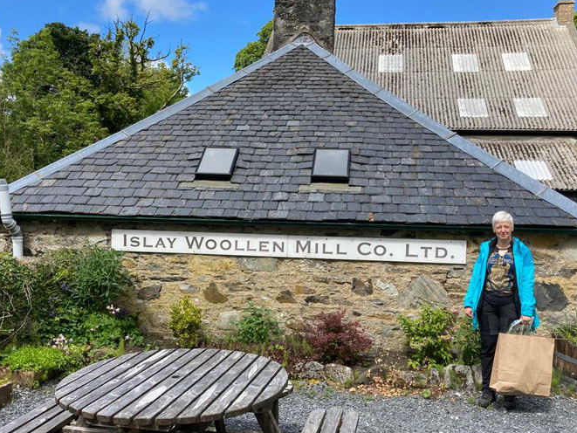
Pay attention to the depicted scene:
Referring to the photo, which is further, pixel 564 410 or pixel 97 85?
pixel 97 85

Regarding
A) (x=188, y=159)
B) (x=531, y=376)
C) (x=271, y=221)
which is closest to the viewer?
(x=531, y=376)

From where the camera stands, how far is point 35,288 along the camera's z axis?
19.2 ft

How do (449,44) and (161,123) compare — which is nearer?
(161,123)

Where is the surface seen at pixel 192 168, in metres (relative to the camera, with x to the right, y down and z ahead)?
(-1.44, -0.72, 7.28)

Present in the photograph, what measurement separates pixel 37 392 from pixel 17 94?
70.5 ft

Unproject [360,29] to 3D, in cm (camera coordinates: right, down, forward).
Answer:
(370, -967, 2522)

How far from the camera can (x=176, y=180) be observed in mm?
7095

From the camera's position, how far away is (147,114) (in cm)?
2834

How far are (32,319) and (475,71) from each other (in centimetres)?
2147

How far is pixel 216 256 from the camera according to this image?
6563 mm

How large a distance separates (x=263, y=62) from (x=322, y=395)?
6.42m

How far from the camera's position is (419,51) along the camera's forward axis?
2355 centimetres

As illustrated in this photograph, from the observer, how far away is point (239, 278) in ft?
21.5

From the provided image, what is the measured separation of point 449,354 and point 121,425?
427 centimetres

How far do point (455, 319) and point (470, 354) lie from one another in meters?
0.52

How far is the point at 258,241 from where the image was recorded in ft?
21.2

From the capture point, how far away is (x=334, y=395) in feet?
17.3

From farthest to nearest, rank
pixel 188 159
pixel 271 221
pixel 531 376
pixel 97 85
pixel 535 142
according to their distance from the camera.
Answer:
pixel 97 85 > pixel 535 142 > pixel 188 159 > pixel 271 221 > pixel 531 376

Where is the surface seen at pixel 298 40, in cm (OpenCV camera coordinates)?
(21, -355, 986)

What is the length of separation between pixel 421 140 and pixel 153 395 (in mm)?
5732

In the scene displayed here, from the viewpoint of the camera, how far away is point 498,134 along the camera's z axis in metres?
19.6

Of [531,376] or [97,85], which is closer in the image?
[531,376]
